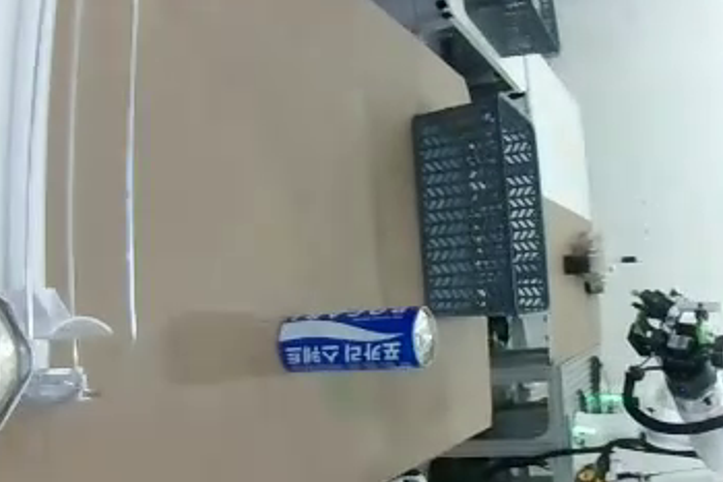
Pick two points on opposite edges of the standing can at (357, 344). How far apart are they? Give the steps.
Actual span ≈ 5.1 cm
Endpoints: (356, 311), (358, 370)
Span in pixels = sqrt((358 - 356)^2 + (370 - 311)^2) = 59 px
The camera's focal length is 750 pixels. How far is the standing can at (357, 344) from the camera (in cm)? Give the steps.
Distance from the camera = focal length * actual span / span in pixels = 750 * 5.1 / 59 = 64.8 cm
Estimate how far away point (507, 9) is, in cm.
134.4
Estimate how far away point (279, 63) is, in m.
0.68
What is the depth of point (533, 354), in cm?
278.3
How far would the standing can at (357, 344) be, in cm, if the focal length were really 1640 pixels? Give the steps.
Distance from the camera = focal length * actual span / span in pixels = 1640 * 5.1 / 59 = 141.8 cm
